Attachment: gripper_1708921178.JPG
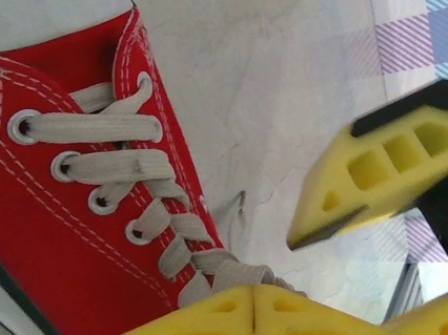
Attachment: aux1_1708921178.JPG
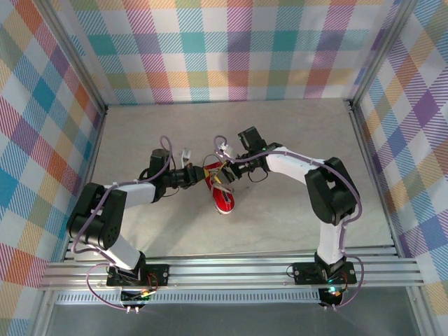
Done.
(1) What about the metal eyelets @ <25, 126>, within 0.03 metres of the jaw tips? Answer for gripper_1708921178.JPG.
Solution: No.
